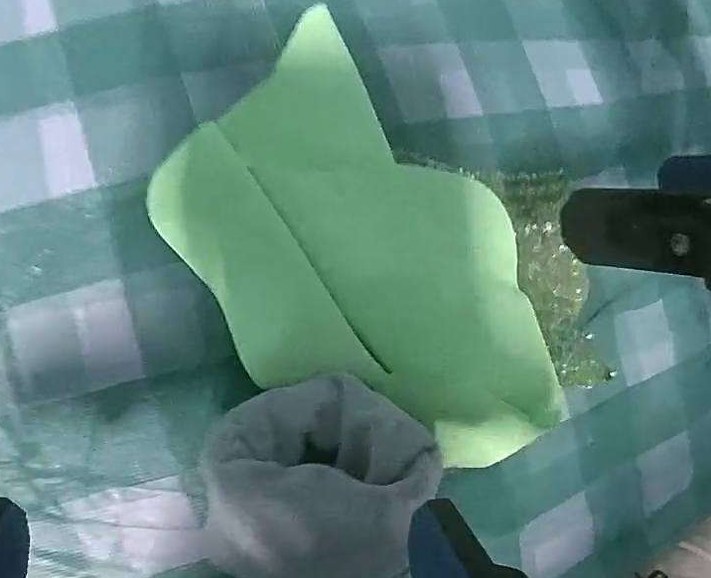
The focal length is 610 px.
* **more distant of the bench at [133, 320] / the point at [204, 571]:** not found
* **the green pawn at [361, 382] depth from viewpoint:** green pawn not visible
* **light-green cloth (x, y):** [347, 260]
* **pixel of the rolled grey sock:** [318, 498]
